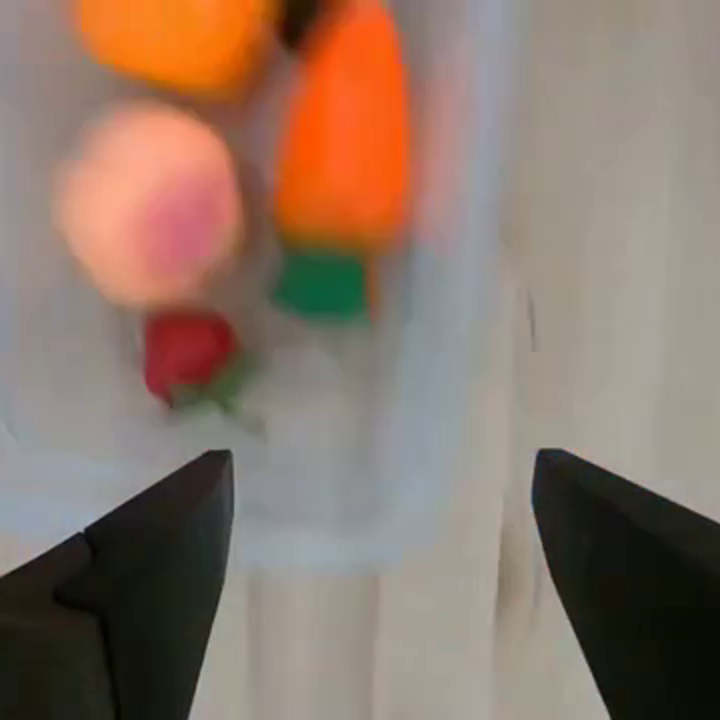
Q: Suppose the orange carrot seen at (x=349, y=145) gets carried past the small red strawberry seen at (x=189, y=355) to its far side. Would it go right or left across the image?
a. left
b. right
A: a
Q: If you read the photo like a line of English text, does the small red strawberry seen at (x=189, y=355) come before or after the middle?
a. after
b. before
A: b
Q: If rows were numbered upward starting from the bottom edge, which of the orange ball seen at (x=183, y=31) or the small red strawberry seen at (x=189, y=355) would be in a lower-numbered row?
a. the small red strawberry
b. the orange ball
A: a
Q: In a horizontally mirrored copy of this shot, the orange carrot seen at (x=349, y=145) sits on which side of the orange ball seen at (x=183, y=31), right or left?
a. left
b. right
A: a
